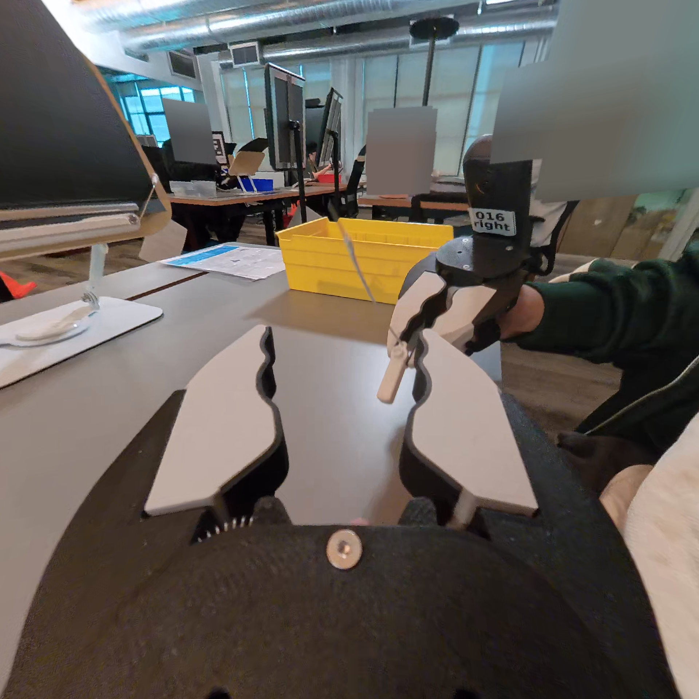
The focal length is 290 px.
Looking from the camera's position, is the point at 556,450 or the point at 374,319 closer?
the point at 556,450

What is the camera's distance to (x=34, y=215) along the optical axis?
0.959ft

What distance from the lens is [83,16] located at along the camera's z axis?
179.49 inches

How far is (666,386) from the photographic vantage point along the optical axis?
0.27 meters

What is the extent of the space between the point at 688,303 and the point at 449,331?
25.9cm

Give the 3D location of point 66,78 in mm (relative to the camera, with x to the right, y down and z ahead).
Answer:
(-320, -306, 332)

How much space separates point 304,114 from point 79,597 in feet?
5.23

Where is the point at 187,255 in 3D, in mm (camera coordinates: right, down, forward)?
(-417, -242, 755)

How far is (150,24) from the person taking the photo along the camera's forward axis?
193.61 inches

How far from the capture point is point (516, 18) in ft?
13.87

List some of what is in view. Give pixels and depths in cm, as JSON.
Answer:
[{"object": "thin white rod", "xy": [351, 248], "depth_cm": 44.2}, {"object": "small beige handle", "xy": [391, 374], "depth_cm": 21.4}, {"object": "grey table", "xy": [151, 378], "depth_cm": 32.0}, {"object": "printed sheet", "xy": [226, 261], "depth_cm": 71.0}]

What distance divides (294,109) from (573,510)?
5.018ft

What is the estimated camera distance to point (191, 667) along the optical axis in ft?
0.13

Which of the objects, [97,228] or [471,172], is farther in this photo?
[97,228]

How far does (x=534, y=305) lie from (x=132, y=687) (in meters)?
0.37

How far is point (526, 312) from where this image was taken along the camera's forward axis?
0.31 m

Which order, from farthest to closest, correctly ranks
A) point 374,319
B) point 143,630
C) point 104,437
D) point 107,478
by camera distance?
point 374,319 > point 104,437 > point 107,478 > point 143,630

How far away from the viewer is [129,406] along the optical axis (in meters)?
0.28
